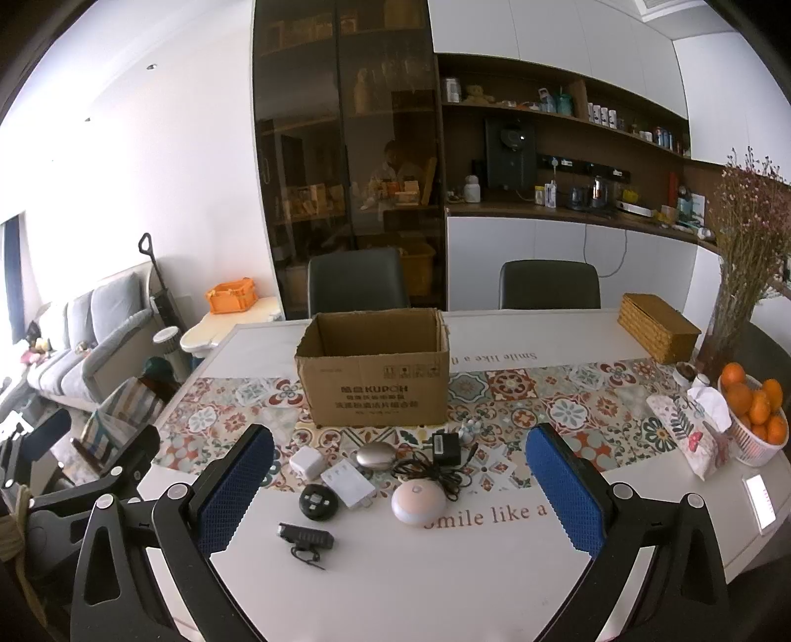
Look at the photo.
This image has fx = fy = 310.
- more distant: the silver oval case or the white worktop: silver oval case
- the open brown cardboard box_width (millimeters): 232
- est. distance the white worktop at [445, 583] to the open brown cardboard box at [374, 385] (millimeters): 303
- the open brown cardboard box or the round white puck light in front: round white puck light
